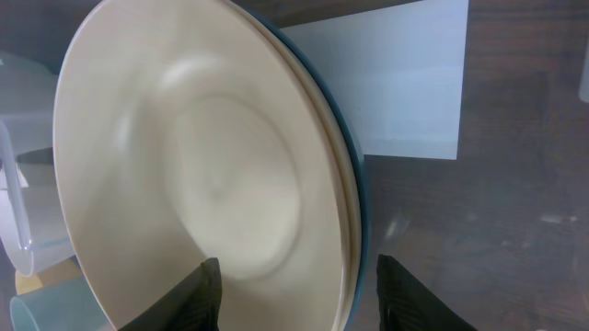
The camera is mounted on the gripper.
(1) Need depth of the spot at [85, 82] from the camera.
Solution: Depth: 18cm.
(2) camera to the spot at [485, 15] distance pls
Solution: It's roughly 13cm from the lens.
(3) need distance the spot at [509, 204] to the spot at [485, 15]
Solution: They're about 8cm apart.
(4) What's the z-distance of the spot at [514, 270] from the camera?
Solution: Close to 14cm.
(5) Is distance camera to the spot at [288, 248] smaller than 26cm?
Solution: Yes.
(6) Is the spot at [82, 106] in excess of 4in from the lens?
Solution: Yes.
